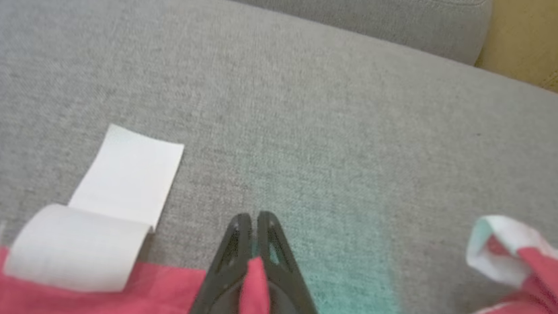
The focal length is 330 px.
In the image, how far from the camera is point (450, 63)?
8.82 inches

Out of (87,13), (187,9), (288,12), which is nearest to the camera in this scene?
(87,13)

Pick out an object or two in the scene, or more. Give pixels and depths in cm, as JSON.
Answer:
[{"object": "red hem", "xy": [253, 292], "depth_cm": 6.9}, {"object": "white care label", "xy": [101, 231], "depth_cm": 7.8}]

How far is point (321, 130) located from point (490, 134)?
0.308 ft

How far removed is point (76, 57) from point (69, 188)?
2.34 inches

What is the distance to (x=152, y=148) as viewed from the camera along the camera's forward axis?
10.9cm

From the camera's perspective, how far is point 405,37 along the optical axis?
0.327 meters

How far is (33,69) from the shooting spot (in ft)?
0.383

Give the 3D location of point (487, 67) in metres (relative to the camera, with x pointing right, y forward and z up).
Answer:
(0.227, 0.393, 0.096)

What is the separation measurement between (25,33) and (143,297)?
4.67 inches

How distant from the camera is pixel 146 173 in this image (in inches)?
4.02

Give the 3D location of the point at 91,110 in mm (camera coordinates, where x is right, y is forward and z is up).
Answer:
(-65, 112, 16)

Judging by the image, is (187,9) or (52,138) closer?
(52,138)

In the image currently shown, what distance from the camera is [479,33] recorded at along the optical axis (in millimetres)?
356

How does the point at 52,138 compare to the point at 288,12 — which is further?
the point at 288,12

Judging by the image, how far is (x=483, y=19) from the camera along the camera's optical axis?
35.1cm

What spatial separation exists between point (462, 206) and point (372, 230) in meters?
0.045

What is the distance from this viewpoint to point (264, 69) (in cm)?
15.2
